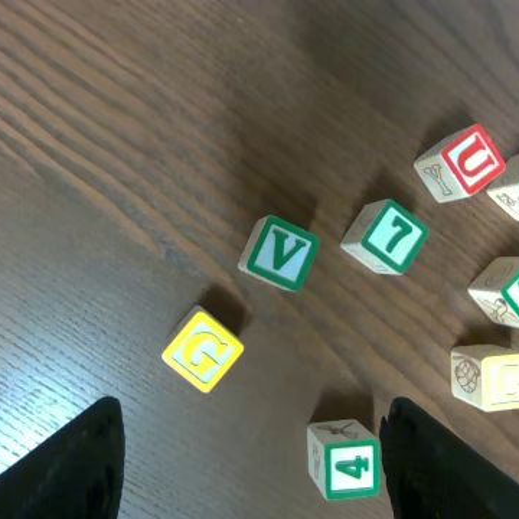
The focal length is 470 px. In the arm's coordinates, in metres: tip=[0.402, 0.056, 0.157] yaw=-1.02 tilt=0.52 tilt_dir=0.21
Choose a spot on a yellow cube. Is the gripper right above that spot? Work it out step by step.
Yellow cube: at (203, 352)
Where the gripper would land: (194, 336)
Gap right in the image: about 0.005 m
Gap up in the image: about -0.008 m
Image right, in the arm's axes = (cos(yaw), sin(yaw)) = (cos(-1.02), sin(-1.02)) = (0.523, -0.852)
Image up, in the arm's axes = (-sin(yaw), cos(yaw)) = (0.852, 0.523)
Move = gap right * image right + gap up * image up = 0.005 * (0.523, -0.852) + (-0.008) * (0.852, 0.523) = (-0.004, -0.008) m
Goal = tip + move = (0.402, 0.056) + (-0.004, -0.008) = (0.398, 0.048) m
Length of the move = sqrt((-0.004)^2 + (-0.008)^2) = 0.009 m
Lined up (within 0.02 m)? 0.009 < 0.02, so yes
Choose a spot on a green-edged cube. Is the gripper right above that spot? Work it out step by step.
Green-edged cube: at (385, 237)
Where the gripper would land: (194, 336)
Gap right in the image: about 0.098 m
Gap up in the image: about 0.050 m
Image right, in the arm's axes = (cos(yaw), sin(yaw)) = (cos(-1.02), sin(-1.02)) = (0.523, -0.852)
Image up, in the arm's axes = (-sin(yaw), cos(yaw)) = (0.852, 0.523)
Move = gap right * image right + gap up * image up = 0.098 * (0.523, -0.852) + 0.050 * (0.852, 0.523) = (0.094, -0.057) m
Goal = tip + move = (0.402, 0.056) + (0.094, -0.057) = (0.496, -0.001) m
Length of the move = sqrt(0.094^2 + (-0.057)^2) = 0.110 m
Lined up (within 0.02 m)? 0.110 >= 0.02, so no
